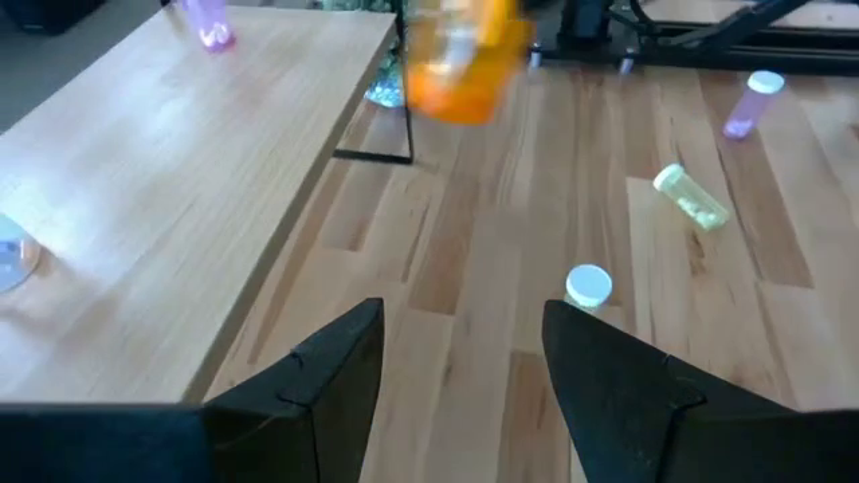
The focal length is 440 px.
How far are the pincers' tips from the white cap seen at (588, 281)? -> about 18.4 centimeters
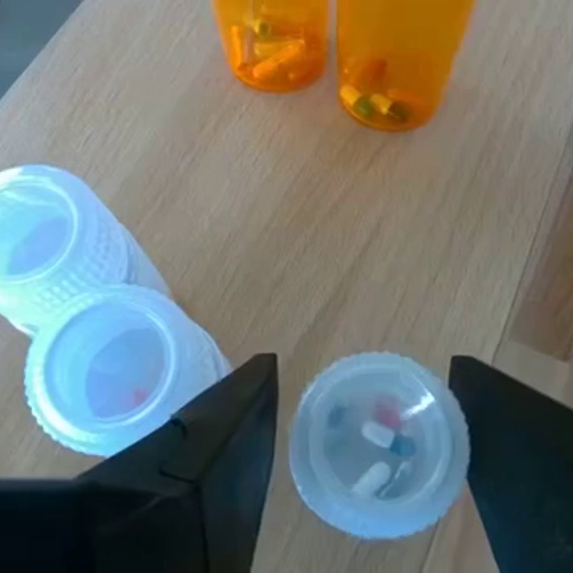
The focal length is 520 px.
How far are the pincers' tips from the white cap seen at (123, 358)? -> about 5.0 centimeters
